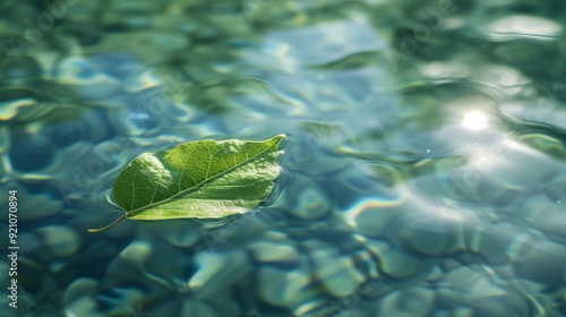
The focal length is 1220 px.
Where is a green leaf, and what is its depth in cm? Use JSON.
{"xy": [197, 180], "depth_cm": 54.8}
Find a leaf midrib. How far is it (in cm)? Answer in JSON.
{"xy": [200, 183], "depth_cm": 54.8}
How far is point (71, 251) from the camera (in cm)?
52.1
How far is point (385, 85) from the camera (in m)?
0.615
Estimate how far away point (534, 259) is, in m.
0.520
